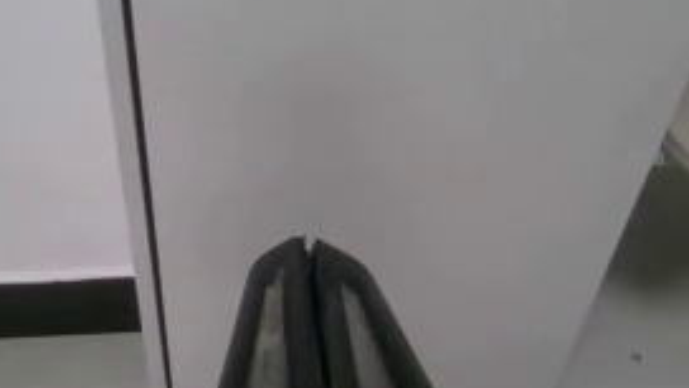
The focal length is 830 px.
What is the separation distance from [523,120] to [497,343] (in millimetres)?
145

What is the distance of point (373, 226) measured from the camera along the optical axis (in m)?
0.386

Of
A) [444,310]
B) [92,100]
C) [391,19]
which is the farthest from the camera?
[92,100]

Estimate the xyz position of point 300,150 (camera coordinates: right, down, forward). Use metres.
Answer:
(-0.020, -0.018, 0.352)

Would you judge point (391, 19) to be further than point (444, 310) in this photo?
No

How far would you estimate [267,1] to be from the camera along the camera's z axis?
0.308m

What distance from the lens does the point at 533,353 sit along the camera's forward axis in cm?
46.6

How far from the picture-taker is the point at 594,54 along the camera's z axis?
34.9cm

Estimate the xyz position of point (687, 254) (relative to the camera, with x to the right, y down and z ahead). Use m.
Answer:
(0.263, 0.049, 0.675)

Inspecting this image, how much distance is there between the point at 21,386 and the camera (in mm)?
670

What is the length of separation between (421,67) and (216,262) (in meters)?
0.128

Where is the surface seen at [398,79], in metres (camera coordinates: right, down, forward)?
(0.020, -0.044, 0.340)

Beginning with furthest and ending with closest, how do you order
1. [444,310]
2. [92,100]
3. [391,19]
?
[92,100]
[444,310]
[391,19]

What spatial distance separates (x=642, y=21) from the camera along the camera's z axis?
34.3cm

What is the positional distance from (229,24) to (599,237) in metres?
0.212

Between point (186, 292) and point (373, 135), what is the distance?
0.388 ft

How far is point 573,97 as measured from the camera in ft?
1.183

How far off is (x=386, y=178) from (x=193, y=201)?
85 millimetres

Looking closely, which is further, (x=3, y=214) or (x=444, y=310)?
(x=3, y=214)

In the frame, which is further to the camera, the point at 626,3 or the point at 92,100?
the point at 92,100

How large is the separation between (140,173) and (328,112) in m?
0.081

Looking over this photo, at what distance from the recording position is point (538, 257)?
0.417 meters

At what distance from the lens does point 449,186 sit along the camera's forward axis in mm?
379
